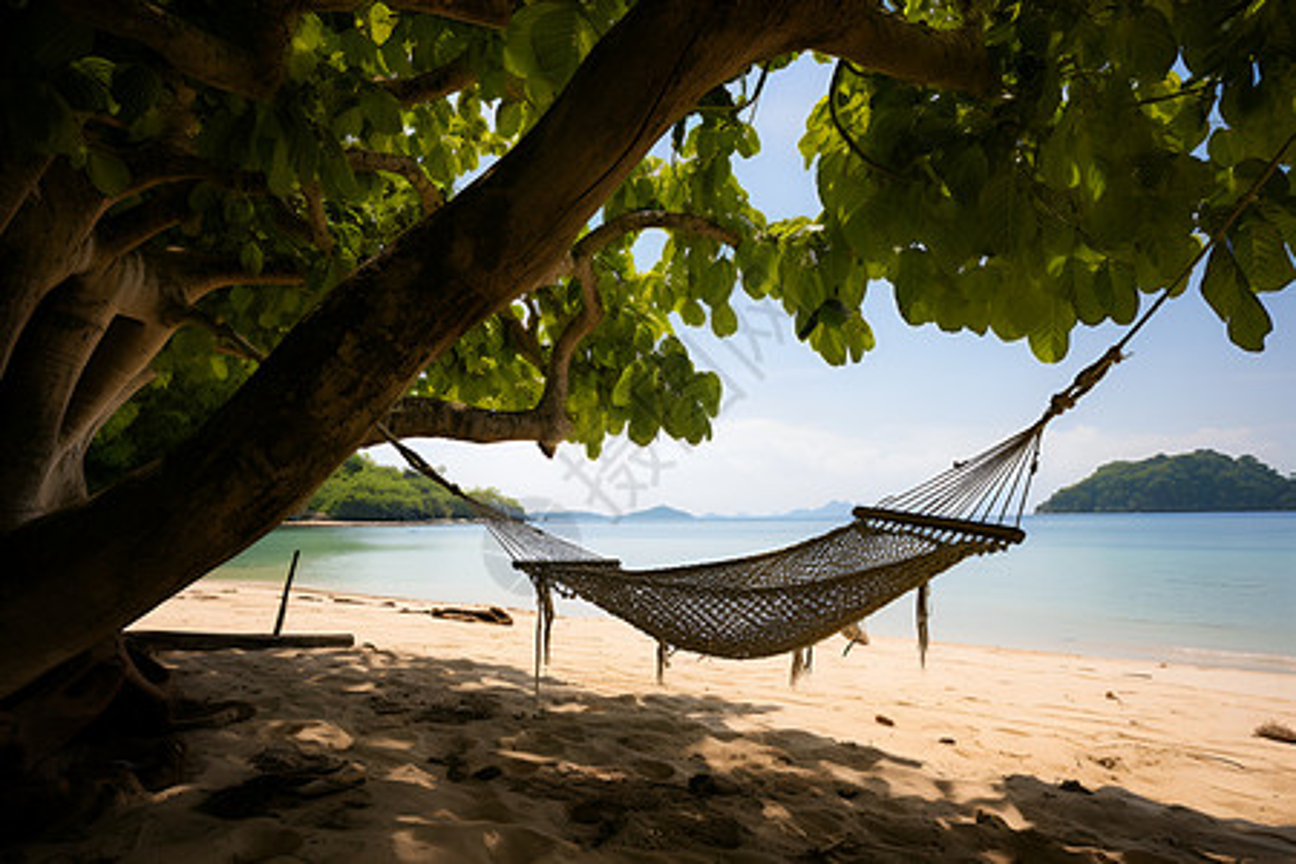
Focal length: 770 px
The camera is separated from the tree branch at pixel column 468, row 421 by 16 ft.
